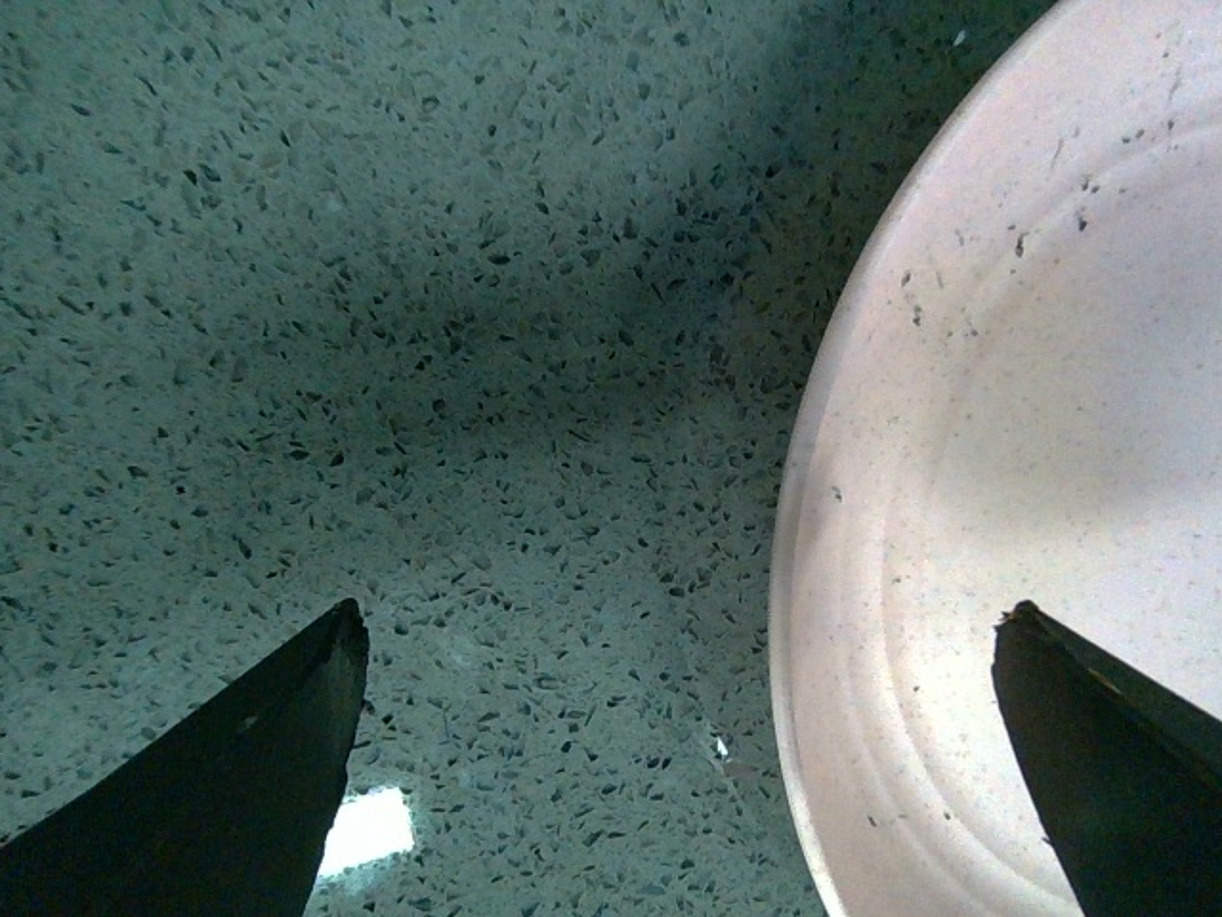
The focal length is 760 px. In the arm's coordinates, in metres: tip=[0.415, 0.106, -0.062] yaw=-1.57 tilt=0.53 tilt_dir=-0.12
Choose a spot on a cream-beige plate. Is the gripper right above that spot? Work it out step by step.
Cream-beige plate: pixel (1007, 438)
Spot straight below the gripper: (645, 591)
Error right in the image ≈ 0.065 m
Error up in the image ≈ 0.029 m
Image right, in the arm's axes = (cos(yaw), sin(yaw)) = (cos(-1.57), sin(-1.57)) = (0.001, -1.000)
Image up, in the arm's axes = (-sin(yaw), cos(yaw)) = (1.000, 0.001)
Move = error right × image right + error up × image up = 0.065 × (0.001, -1.000) + 0.029 × (1.000, 0.001) = (0.029, -0.065) m
Target = tip + move = (0.415, 0.106) + (0.029, -0.065) = (0.444, 0.041) m
Length of the move = √(0.029² + (-0.065)²) = 0.071 m
Lined up (within 0.02 m)? 0.071 ≥ 0.02, so no
